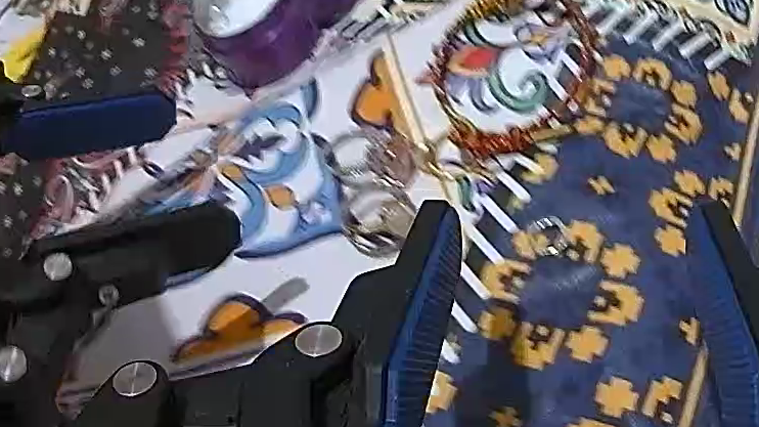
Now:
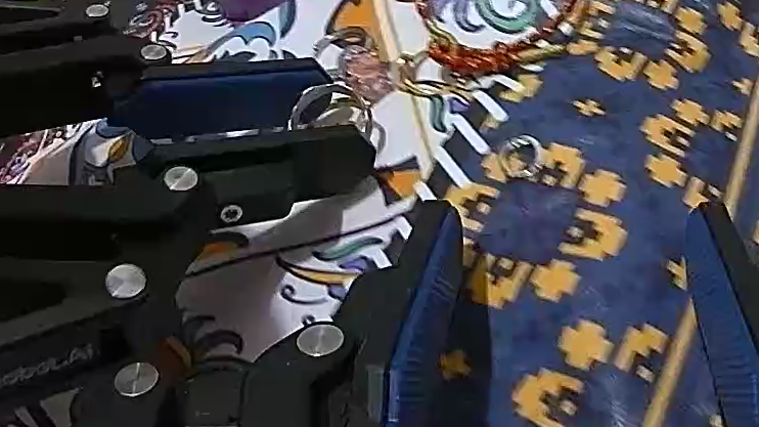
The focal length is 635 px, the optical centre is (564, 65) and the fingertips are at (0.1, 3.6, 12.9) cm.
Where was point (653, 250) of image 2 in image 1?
[666, 313]
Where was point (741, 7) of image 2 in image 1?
[729, 76]
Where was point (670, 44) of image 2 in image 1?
[668, 118]
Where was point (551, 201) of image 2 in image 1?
[577, 274]
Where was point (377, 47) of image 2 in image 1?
[402, 131]
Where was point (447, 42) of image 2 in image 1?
[465, 126]
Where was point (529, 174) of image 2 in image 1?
[555, 251]
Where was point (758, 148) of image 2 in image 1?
[749, 211]
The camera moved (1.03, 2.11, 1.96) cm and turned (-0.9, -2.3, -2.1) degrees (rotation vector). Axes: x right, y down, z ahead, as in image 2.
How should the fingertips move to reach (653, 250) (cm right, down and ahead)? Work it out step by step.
In image 1: (666, 313)
Lens distortion: too large to triangulate
Estimated depth ≈ 12.6 cm
Right of the camera = (x − centre x) × depth / focal length = (653 − 564) × 12.6 / 635 = 1.8 cm
Down from the camera = (y − centre y) × depth / focal length = (250 − 65) × 12.6 / 635 = 3.7 cm
From the fingertips = (right, down, depth) − fingertips = (1.8, 3.7, 12.6) − (0.1, 3.6, 12.9) = (1.7, 0.1, -0.3) cm
Between the fingers? yes
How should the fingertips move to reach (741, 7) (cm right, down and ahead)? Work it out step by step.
In image 1: (729, 76)
Lens distortion: small
With the camera's turn undone = (729, 76) rotated by (0.9, 2.3, 2.1) degrees = (756, 73)
Parallax in y = 73 − 7 = 66 px
Pixels from centre = 73 − 65 = 8 px
Depth = (focal length × move down − pixels from centre × move ahead) / parallax = (635 × 2.11 − 8 × 1.96) / 66 = (1339.85 − 15.68) / 66 = 1324.17 / 66 = 20.1 cm
Right of the camera = (x − centre x) × depth / focal length = (741 − 564) × 20.1 / 635 = 5.6 cm
Down from the camera = (y − centre y) × depth / focal length = (7 − 65) × 20.1 / 635 = -1.8 cm
From the fingertips = (right, down, depth) − fingertips = (5.6, -1.8, 20.1) − (0.1, 3.6, 12.9) = (5.5, -5.4, 7.2) cm
Between the fingers? no
